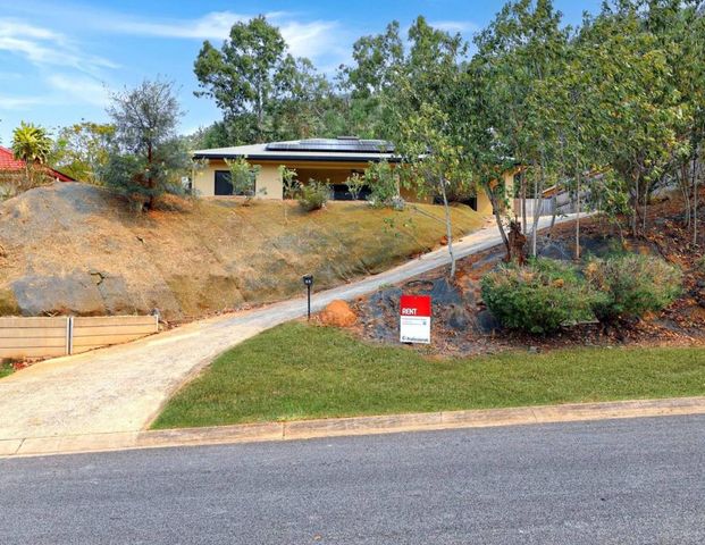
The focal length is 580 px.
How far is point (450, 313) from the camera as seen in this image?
11.6 m

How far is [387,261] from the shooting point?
1755 centimetres

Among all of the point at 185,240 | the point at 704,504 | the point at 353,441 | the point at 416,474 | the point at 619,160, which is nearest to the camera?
the point at 704,504

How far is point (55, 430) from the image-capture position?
7.55 metres

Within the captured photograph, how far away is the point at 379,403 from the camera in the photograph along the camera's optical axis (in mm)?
7969

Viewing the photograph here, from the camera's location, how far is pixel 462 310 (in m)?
11.6

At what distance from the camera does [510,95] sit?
476 inches

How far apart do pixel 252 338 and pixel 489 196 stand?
6537 mm

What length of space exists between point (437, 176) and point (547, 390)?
639 centimetres

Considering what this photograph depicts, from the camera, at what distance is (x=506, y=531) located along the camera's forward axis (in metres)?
4.18

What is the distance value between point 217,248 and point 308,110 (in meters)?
29.7

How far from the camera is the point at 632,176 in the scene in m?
13.9

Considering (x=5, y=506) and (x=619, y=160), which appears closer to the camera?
(x=5, y=506)

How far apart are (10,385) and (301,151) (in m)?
18.6

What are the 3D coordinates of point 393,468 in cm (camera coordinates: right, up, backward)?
(40, -192, -570)

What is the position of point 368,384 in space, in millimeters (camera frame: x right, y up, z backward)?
(239, -1685, -8742)

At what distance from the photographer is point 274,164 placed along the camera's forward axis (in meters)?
25.9

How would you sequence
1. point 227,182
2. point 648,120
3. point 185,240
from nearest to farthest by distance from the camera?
point 648,120, point 185,240, point 227,182

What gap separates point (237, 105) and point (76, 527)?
4165 cm

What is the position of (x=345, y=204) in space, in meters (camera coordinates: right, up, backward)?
(-0.24, 2.40, -20.58)

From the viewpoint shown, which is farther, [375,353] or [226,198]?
[226,198]

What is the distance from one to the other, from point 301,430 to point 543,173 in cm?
804

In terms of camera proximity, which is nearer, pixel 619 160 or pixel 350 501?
pixel 350 501
